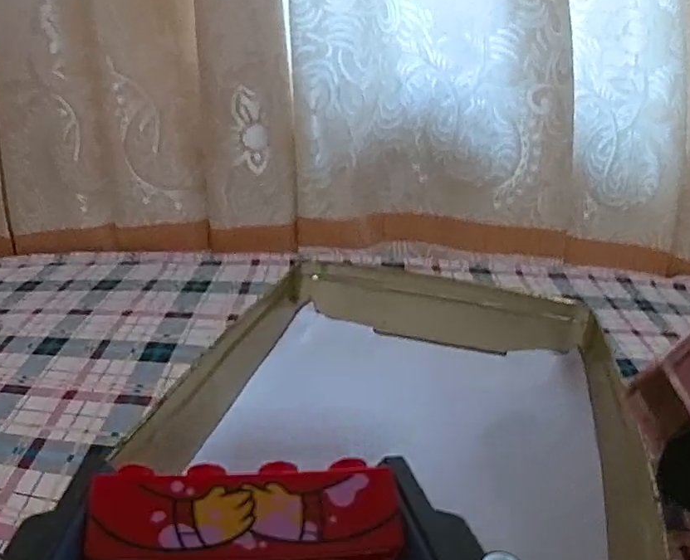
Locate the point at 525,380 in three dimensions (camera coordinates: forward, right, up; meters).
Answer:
(0.297, 0.113, -0.058)

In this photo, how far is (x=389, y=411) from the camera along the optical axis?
0.264 m

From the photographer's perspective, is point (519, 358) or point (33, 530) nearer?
point (33, 530)

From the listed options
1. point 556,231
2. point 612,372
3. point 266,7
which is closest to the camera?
point 612,372

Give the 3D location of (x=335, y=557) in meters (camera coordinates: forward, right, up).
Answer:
(0.084, 0.000, -0.051)

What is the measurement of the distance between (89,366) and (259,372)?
11.5cm

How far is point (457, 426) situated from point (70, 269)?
0.388m

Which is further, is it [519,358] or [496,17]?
[496,17]

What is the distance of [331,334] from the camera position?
1.076 feet

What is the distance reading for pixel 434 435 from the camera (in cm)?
24.8

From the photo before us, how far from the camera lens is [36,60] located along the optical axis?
0.390m

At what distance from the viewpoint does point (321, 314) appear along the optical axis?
1.138ft

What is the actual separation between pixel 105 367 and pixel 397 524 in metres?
0.259

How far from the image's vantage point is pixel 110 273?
434 millimetres

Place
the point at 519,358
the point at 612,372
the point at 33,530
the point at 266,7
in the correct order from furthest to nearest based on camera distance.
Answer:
the point at 266,7 > the point at 519,358 > the point at 612,372 > the point at 33,530

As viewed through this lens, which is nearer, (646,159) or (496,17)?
(496,17)

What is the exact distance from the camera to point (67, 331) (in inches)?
13.09

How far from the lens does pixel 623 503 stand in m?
0.177

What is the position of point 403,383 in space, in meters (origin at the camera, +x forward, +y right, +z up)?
(0.288, 0.035, -0.059)

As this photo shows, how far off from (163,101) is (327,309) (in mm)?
254

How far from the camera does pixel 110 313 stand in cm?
36.1

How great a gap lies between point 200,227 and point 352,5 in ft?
0.847
